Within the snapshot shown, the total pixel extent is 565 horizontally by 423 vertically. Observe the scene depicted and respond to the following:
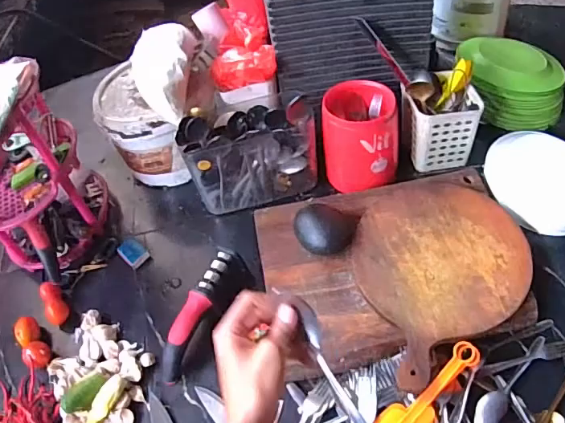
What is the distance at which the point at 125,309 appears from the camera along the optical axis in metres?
0.74

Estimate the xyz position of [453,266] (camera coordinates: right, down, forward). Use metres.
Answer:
(0.240, 0.073, 0.662)

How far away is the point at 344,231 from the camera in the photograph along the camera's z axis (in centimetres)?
71.0

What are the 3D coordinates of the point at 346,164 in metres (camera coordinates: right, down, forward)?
(0.100, -0.076, 0.787)

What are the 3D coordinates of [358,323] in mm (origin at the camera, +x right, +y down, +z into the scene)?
(102, 150, 647)

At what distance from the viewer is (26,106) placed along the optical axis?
2.056ft

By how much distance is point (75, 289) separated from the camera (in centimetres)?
78.7

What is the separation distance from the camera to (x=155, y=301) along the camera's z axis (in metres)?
0.75

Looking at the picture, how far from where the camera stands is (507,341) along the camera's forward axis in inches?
24.46

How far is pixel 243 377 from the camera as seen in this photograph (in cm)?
40.5

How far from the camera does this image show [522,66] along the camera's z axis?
86.3cm

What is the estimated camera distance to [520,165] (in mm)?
772
